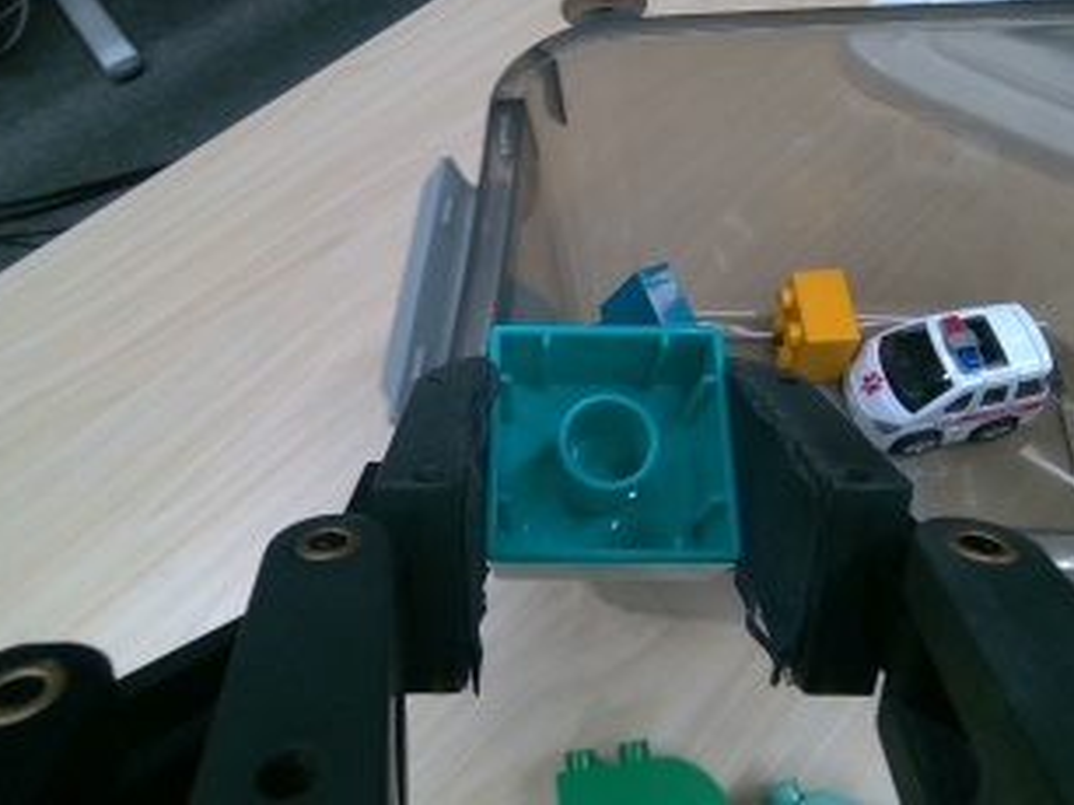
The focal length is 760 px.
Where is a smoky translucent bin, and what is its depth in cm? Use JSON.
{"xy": [1030, 176], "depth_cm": 34.6}
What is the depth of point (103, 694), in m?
0.058
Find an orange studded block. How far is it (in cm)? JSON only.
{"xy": [820, 327], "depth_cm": 27.6}
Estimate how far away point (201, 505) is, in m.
0.305
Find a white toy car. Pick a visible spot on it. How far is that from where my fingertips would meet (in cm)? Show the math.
Where the fingertips would meet: pixel (606, 436), depth ≈ 11.4 cm
White toy car: pixel (953, 376), depth ≈ 25.3 cm
Forward = object depth - fingertip depth = 25.3 - 11.4 = 13.9 cm
Right of the fingertips ≈ 12.8 cm
Down from the fingertips ≈ -1.1 cm
Total distance = sqrt(forward^2 + right^2 + down^2) = sqrt(13.9^2 + 12.8^2 + (-1.1)^2) = 18.9 cm
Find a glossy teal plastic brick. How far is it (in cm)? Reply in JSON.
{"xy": [606, 449], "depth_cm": 11.1}
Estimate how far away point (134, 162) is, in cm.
135.5
